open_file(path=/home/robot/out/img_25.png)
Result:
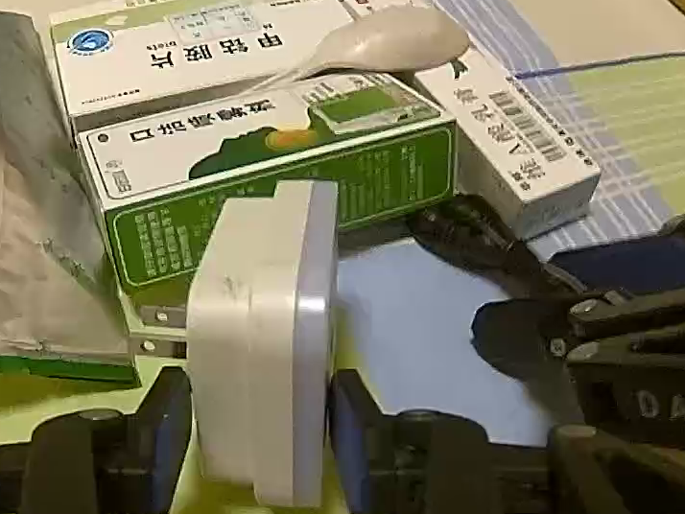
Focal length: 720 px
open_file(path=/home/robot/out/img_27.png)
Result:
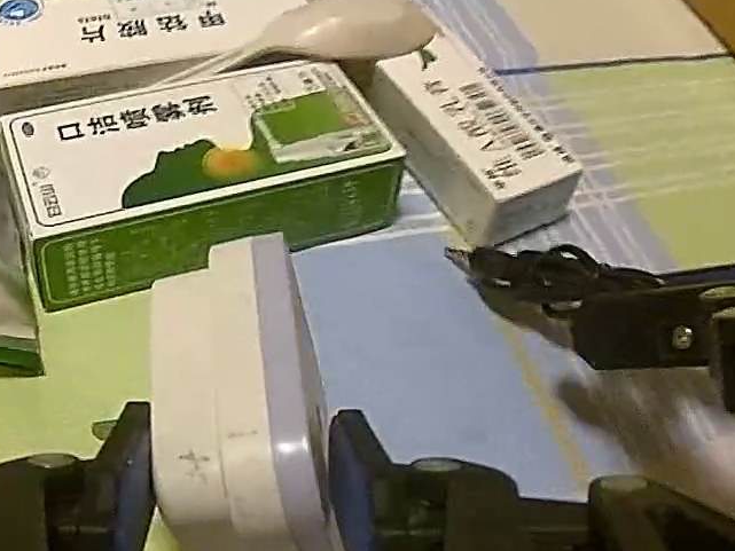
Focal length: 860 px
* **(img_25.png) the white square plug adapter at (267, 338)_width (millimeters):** 29
